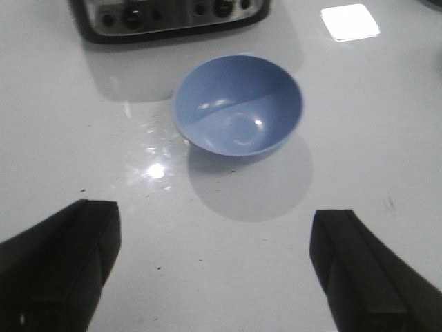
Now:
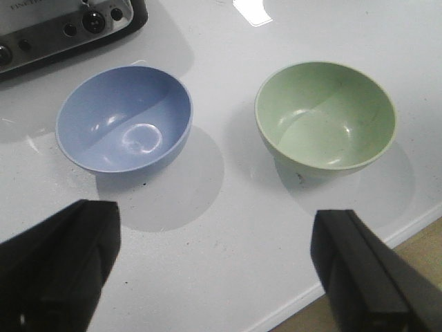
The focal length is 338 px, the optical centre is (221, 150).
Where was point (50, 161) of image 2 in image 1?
[153, 126]
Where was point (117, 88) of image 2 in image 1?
[232, 74]
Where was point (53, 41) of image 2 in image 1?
[182, 16]
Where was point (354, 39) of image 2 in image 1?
out of view
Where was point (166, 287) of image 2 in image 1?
[237, 274]
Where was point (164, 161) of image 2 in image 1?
[265, 155]
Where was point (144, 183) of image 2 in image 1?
[233, 171]
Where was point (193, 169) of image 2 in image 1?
[283, 169]
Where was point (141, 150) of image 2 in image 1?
[237, 139]
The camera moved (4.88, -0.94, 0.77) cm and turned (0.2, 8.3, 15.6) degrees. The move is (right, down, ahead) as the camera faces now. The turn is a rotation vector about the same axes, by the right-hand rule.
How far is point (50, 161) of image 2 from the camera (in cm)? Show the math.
In image 1: (153, 126)
Lens distortion: small
Corrected for the turn = (153, 126) rotated by (-0.2, -8.3, -15.6) degrees = (97, 153)
Disparity in x = 97 - 50 = 47 px
Pixels from centre = 97 - 221 = -124 px
Depth = (focal length · move right - pixels from centre · move ahead) / disparity = (338 · 4.88 - (-124) · 0.77) / 47 = (1649.44 - (-95.48)) / 47 = 1744.92 / 47 = 37.1 cm
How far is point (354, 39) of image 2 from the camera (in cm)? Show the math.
In image 1: out of view, so can't triangulate
Depth by eye ≈ 47.5 cm
